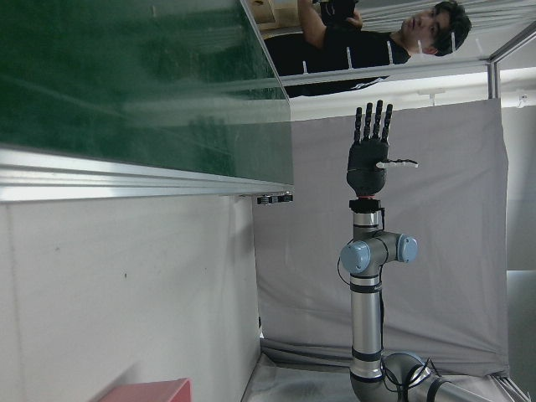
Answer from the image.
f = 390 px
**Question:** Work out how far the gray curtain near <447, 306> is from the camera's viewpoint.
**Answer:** The gray curtain near <447, 306> is at a depth of 143.5 centimeters.

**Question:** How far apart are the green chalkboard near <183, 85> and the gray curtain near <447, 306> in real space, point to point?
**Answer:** Between the green chalkboard near <183, 85> and the gray curtain near <447, 306>, the distance is 143.2 centimeters.

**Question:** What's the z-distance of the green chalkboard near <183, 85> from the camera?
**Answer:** The camera is separated from the green chalkboard near <183, 85> by 30.2 centimeters.

